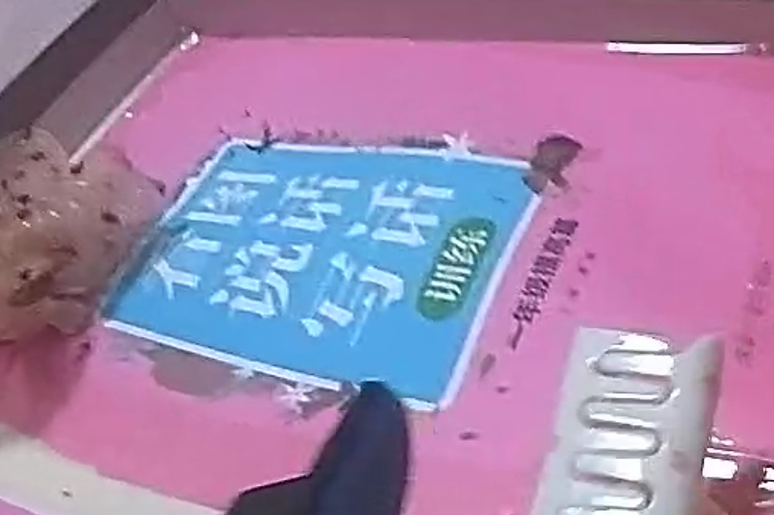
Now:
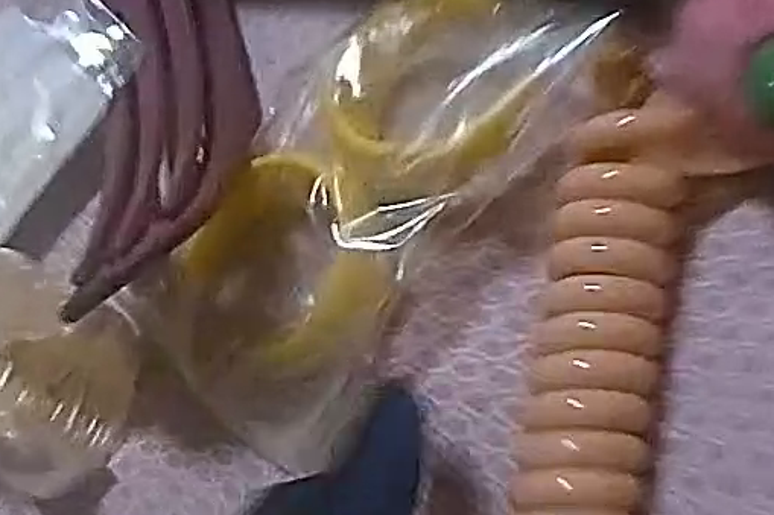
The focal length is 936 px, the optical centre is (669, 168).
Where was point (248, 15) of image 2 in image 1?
out of view
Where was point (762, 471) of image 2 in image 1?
out of view
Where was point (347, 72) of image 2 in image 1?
out of view
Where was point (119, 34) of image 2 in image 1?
out of view
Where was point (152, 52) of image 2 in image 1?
out of view
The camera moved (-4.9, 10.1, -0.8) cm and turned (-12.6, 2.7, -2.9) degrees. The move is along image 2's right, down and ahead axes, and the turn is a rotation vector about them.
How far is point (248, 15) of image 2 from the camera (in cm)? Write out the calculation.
In image 1: out of view, so can't triangulate
Estimated depth ~ 17.6 cm
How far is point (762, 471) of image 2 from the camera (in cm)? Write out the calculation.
In image 1: out of view, so can't triangulate
Estimated depth ~ 12.2 cm
